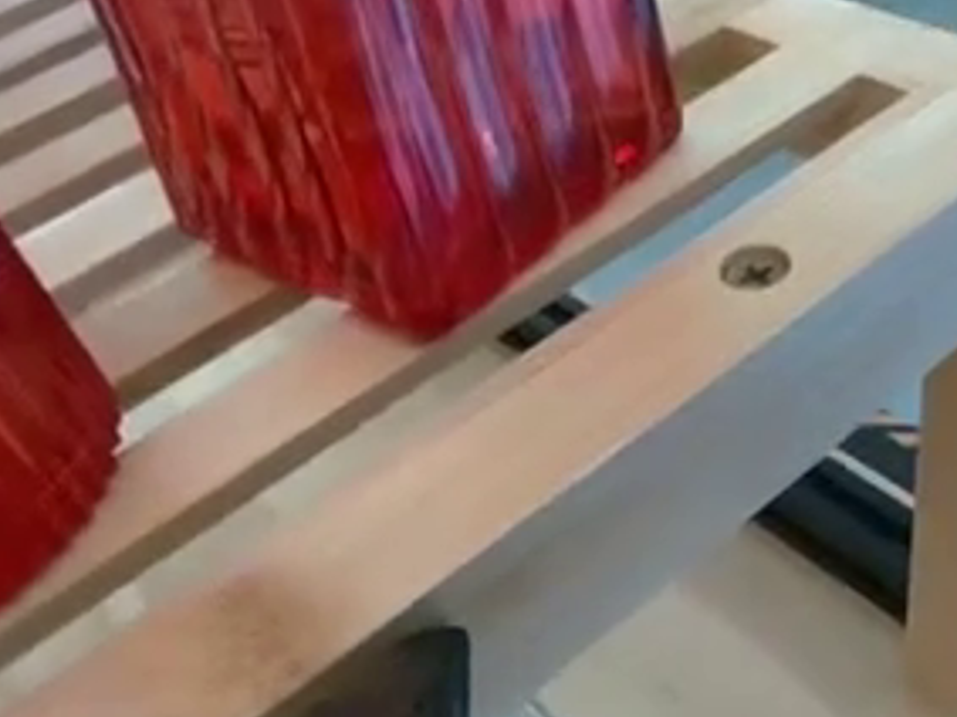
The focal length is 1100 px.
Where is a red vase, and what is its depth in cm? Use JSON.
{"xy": [393, 69], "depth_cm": 11.5}
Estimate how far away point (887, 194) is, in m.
0.14
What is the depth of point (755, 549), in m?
0.32
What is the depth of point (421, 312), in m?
0.13
